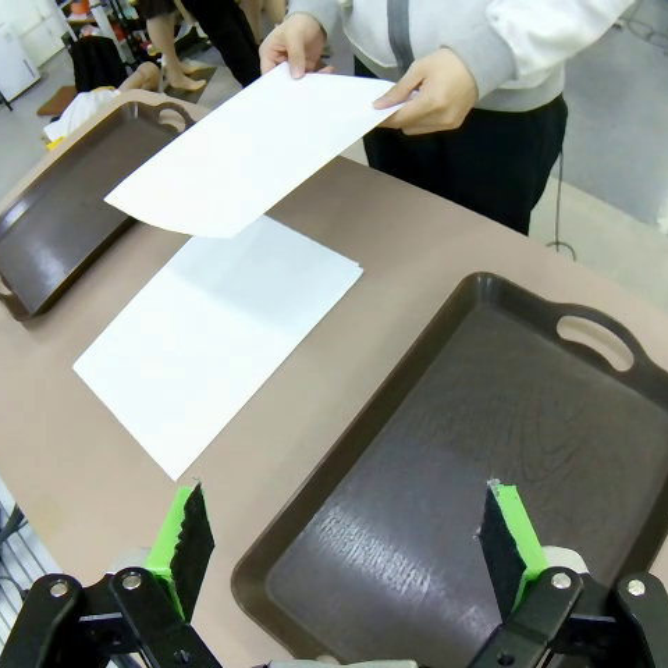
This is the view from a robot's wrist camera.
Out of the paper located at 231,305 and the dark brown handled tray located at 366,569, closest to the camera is the dark brown handled tray.
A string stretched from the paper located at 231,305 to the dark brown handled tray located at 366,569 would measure 31.4 cm.
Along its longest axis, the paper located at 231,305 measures 29.5 cm.
